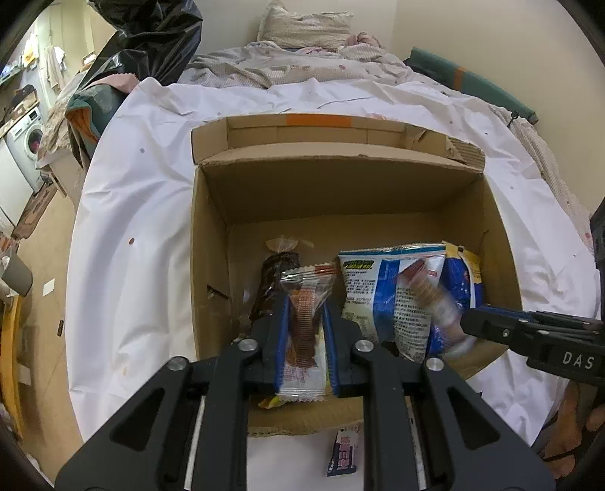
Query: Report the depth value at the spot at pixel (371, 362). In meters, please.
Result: 0.068 m.
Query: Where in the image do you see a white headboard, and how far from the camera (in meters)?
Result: I don't see the white headboard anywhere in the frame.
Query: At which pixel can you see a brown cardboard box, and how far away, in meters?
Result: (212, 264), 0.168 m
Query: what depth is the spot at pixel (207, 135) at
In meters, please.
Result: 0.177 m.
